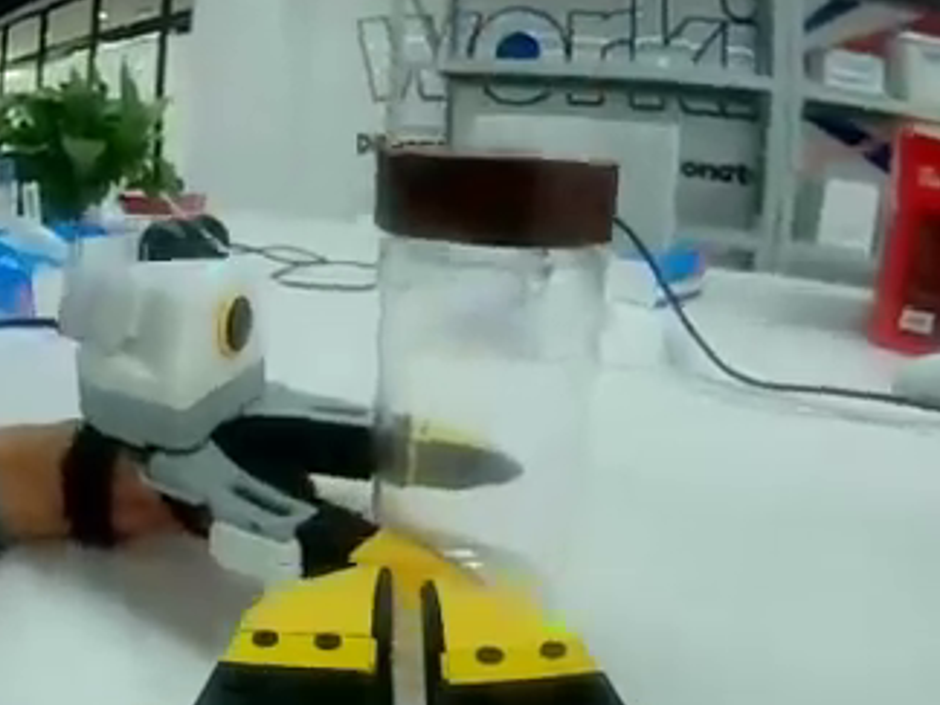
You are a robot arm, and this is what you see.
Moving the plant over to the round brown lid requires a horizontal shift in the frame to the right.
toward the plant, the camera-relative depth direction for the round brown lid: farther
